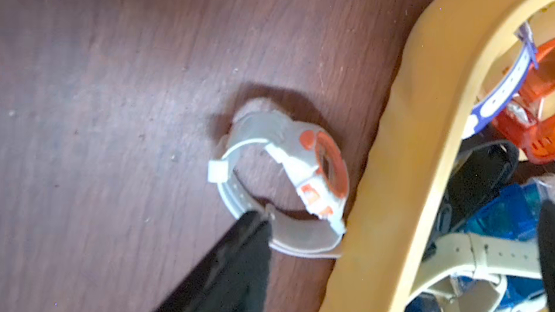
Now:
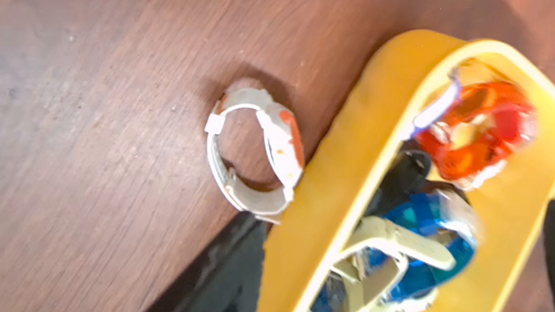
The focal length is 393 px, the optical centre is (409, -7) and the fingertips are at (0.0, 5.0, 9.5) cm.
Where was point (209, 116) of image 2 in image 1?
[212, 162]
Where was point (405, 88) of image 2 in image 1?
[453, 76]
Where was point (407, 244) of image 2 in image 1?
[502, 263]
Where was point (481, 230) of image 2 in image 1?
out of view
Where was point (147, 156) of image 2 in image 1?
[161, 215]
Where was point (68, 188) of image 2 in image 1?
[80, 271]
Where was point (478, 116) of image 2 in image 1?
out of view
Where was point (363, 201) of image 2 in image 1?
[428, 223]
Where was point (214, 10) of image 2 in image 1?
[183, 29]
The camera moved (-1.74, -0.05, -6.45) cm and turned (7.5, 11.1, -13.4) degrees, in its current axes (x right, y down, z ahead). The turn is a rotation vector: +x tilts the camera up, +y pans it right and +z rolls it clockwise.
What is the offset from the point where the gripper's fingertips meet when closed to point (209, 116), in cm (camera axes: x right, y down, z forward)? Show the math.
In image 1: (212, 162)
Lens distortion: small
Corrected for the turn = (212, 162) rotated by (-7.5, -11.1, 13.4) degrees = (37, 184)
Parallax in x = 37 - 209 = -172 px
Pixels from centre = 37 - 409 = -372 px
Depth = (focal length * move right - pixels from centre * move ahead) / parallax = (393 * (-1.74) - (-372) * (-6.45)) / (-172) = (-683.82 - 2399.4) / (-172) = -3083.22 / (-172) = 17.9 cm
Right of the camera ~ -9.1 cm
Down from the camera ~ 5.2 cm
Offset = (right, down, depth) - fingertips = (-9.1, 5.2, 17.9) - (0.0, 5.0, 9.5) = (-9.1, 0.2, 8.4) cm
Is that point where the fingertips would close? no
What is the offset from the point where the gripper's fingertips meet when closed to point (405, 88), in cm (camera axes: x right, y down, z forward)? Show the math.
In image 1: (453, 76)
Lens distortion: small
Corrected for the turn = (453, 76) rotated by (-7.5, -11.1, 13.4) degrees = (350, 131)
Parallax in x = 350 - 405 = -55 px
Pixels from centre = 350 - 409 = -59 px
Depth = (focal length * move right - pixels from centre * move ahead) / parallax = (393 * (-1.74) - (-59) * (-6.45)) / (-55) = (-683.82 - 380.55) / (-55) = -1064.37 / (-55) = 19.4 cm
Right of the camera ~ -0.2 cm
Down from the camera ~ 4.4 cm
Offset = (right, down, depth) - fingertips = (-0.2, 4.4, 19.4) - (0.0, 5.0, 9.5) = (-0.2, -0.6, 9.9) cm
Is that point where the fingertips would close? no
